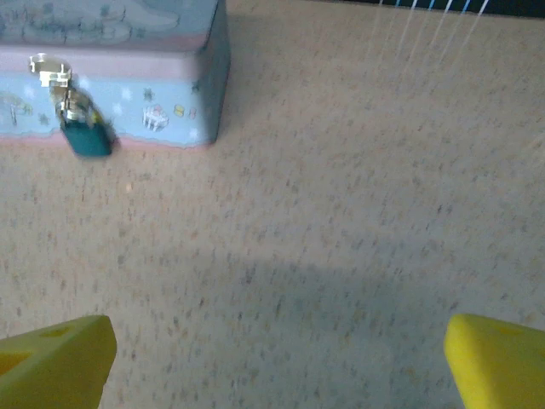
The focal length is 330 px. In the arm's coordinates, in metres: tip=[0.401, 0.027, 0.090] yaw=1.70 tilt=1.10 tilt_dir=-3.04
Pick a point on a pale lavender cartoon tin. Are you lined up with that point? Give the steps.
Pale lavender cartoon tin: at (150, 60)
Spot straight below the gripper: (272, 382)
Gap right in the picture: about -0.068 m
Gap up in the picture: about 0.145 m
Picture right, in the arm's axes = (cos(yaw), sin(yaw)) = (cos(1.70), sin(1.70)) = (-0.129, 0.992)
Picture up, in the arm's axes = (-sin(yaw), cos(yaw)) = (-0.992, -0.129)
Move = gap right * picture right + gap up * picture up = -0.068 * (-0.129, 0.992) + 0.145 * (-0.992, -0.129) = (-0.135, -0.086) m
Target = tip + move = (0.401, 0.027) + (-0.135, -0.086) = (0.266, -0.059) m
Distance to move = sqrt((-0.135)^2 + (-0.086)^2) = 0.160 m
Lined up (within 0.02 m)? 0.160 >= 0.02, so no
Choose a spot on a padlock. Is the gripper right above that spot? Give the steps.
Padlock: at (83, 128)
Spot straight below the gripper: (272, 382)
Gap right in the picture: about -0.122 m
Gap up in the picture: about 0.142 m
Picture right, in the arm's axes = (cos(yaw), sin(yaw)) = (cos(1.70), sin(1.70)) = (-0.129, 0.992)
Picture up, in the arm's axes = (-sin(yaw), cos(yaw)) = (-0.992, -0.129)
Move = gap right * picture right + gap up * picture up = -0.122 * (-0.129, 0.992) + 0.142 * (-0.992, -0.129) = (-0.125, -0.139) m
Target = tip + move = (0.401, 0.027) + (-0.125, -0.139) = (0.276, -0.112) m
Distance to move = sqrt((-0.125)^2 + (-0.139)^2) = 0.187 m
Lined up (within 0.02 m)? 0.187 >= 0.02, so no
